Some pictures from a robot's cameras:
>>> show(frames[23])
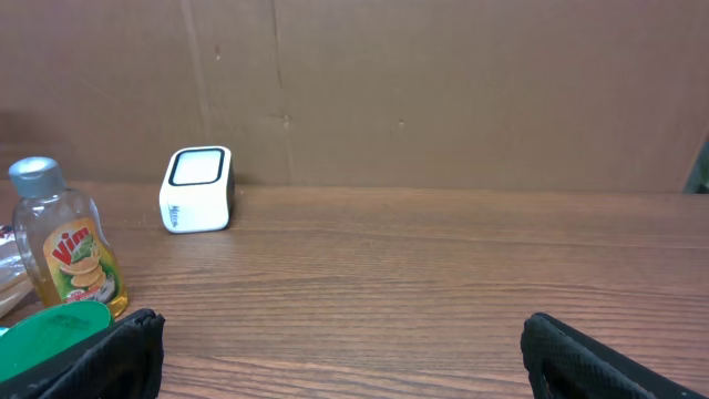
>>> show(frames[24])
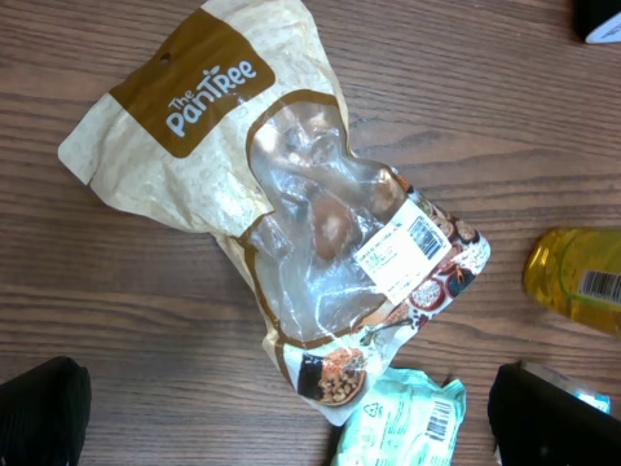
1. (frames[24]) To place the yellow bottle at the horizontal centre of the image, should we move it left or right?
Left
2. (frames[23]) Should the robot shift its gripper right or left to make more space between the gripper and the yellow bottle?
Right
